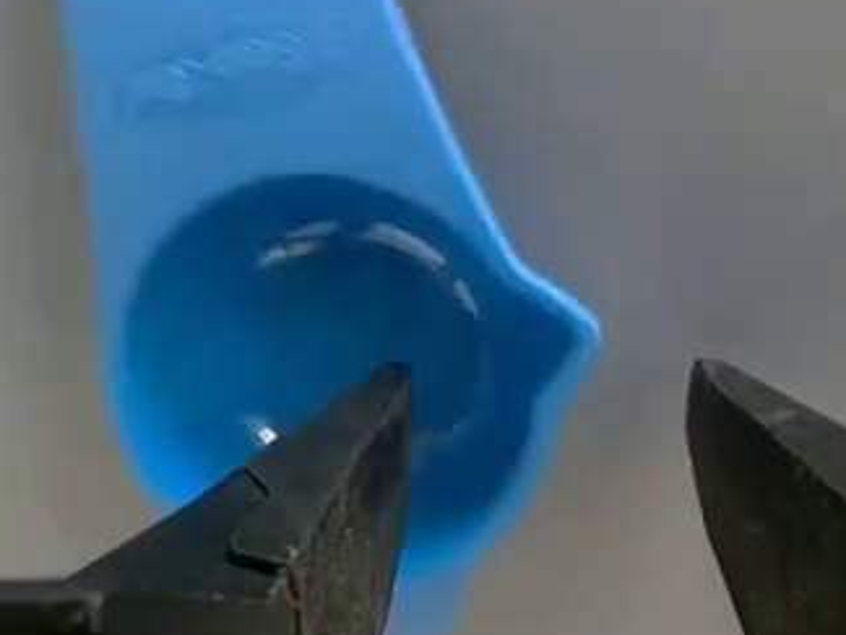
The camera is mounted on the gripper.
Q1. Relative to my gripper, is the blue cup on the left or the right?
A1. left

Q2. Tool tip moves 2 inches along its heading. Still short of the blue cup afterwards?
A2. No.

